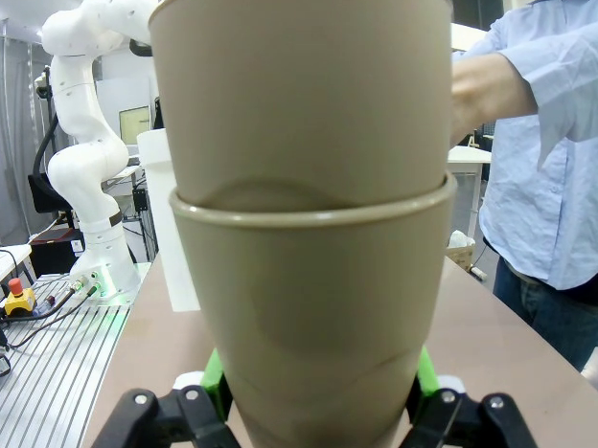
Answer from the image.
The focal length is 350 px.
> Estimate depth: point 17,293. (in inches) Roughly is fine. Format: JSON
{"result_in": 27}
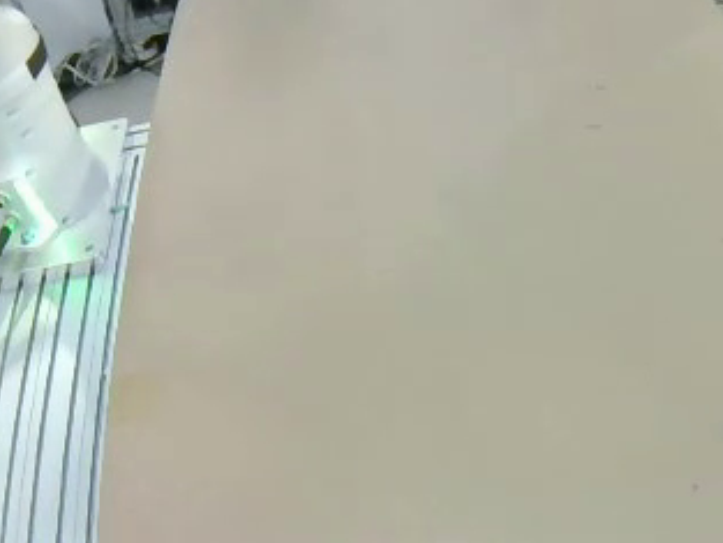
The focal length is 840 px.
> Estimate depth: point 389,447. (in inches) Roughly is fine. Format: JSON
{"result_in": 21}
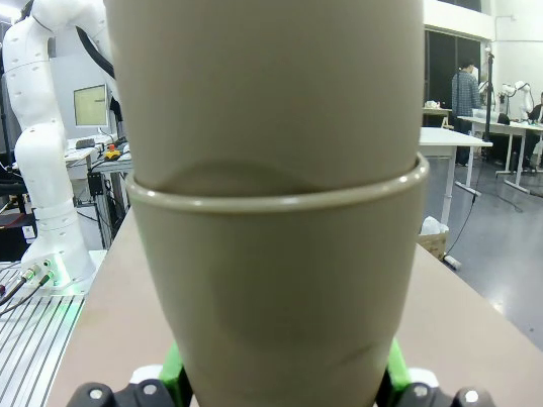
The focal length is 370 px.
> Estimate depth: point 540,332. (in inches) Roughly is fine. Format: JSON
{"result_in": 62}
